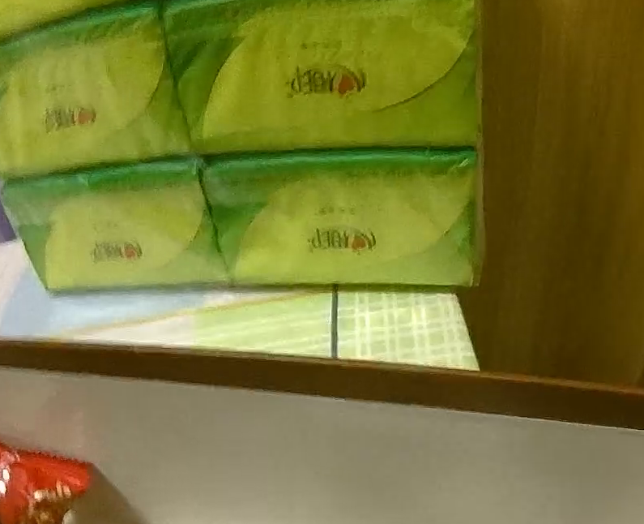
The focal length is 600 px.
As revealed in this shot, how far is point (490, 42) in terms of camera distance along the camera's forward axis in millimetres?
362

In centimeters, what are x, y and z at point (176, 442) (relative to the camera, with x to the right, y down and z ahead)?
(-4.5, 5.3, 17.5)

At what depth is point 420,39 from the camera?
0.778 ft

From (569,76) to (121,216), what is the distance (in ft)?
0.98

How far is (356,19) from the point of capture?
0.779 ft

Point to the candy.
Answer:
(33, 512)

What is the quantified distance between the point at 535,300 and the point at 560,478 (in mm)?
391

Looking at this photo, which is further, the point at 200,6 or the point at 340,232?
the point at 340,232

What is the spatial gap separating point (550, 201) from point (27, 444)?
0.39 metres

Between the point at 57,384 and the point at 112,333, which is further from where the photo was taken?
the point at 112,333

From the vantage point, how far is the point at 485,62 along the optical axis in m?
0.37

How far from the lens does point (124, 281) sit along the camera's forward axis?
1.138 feet

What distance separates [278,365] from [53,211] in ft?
0.78

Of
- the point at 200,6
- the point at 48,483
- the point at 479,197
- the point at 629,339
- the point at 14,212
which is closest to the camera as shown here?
the point at 48,483

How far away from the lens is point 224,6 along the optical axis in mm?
244

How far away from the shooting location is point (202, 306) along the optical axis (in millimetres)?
337

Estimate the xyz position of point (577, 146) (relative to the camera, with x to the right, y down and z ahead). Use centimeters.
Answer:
(18.4, -9.2, 41.6)

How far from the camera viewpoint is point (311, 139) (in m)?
0.28
